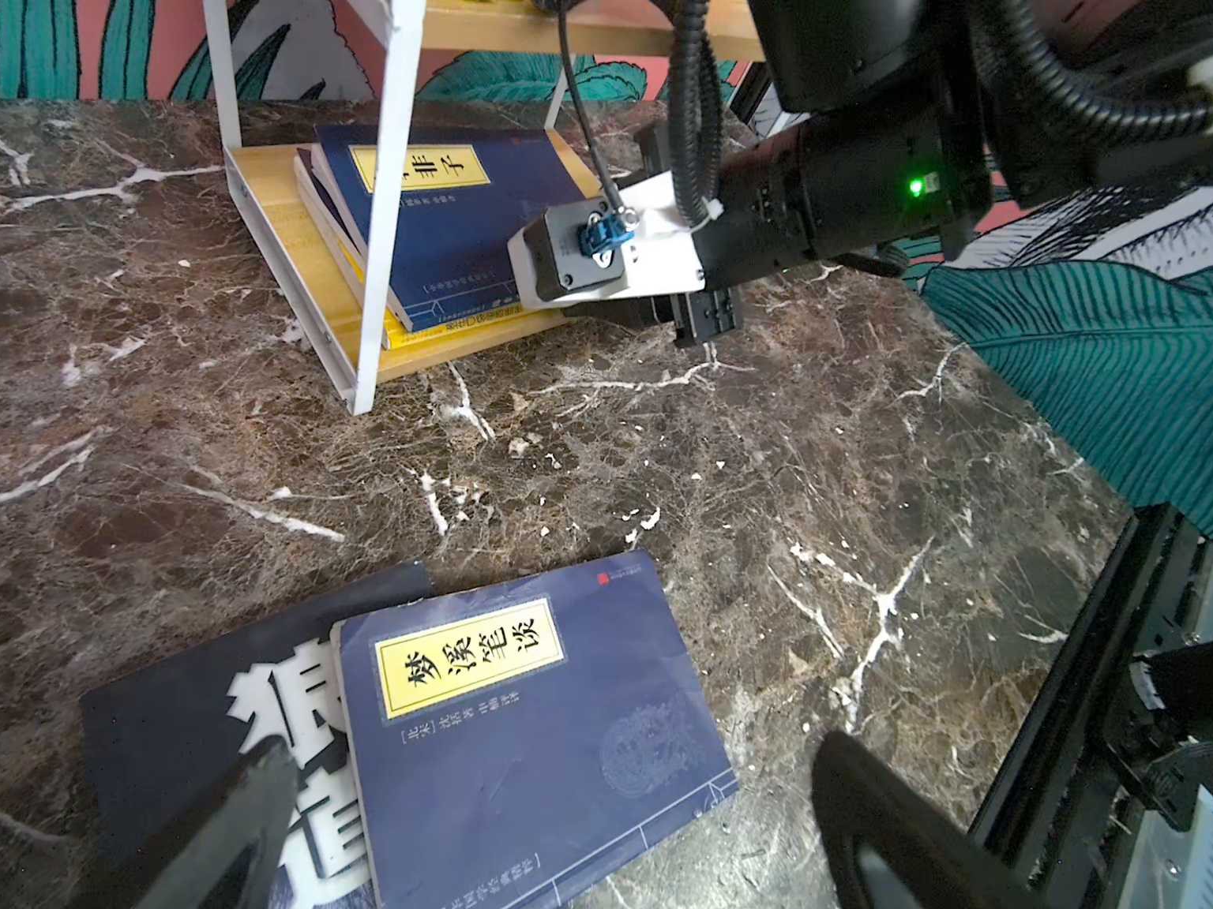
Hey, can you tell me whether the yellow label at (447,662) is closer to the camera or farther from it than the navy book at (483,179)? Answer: closer
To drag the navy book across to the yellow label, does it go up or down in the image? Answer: down
